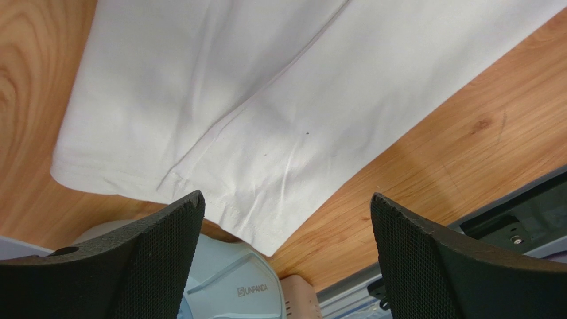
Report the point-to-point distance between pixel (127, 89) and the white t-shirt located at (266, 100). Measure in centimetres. 8.4 cm
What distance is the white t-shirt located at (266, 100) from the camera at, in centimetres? 18.8 cm
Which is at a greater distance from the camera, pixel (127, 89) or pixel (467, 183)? pixel (467, 183)
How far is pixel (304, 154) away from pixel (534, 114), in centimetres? 18.5 cm
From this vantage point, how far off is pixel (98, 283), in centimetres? 6.7 cm
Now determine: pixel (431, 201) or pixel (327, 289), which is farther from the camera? pixel (327, 289)
